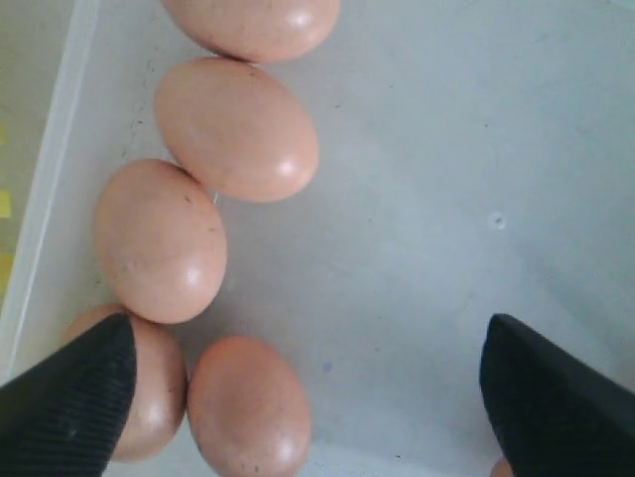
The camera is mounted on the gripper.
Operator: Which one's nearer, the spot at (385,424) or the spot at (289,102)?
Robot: Going with the spot at (289,102).
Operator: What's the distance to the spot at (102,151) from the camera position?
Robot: Looks like 196 millimetres.
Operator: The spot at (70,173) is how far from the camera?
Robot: Somewhere near 196 millimetres.
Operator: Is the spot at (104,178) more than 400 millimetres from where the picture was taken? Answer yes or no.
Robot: no
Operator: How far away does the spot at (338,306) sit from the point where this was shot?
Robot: 210 millimetres.
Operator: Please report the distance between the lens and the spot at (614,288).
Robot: 218 millimetres.
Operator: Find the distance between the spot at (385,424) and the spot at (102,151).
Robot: Around 166 millimetres, point to point.
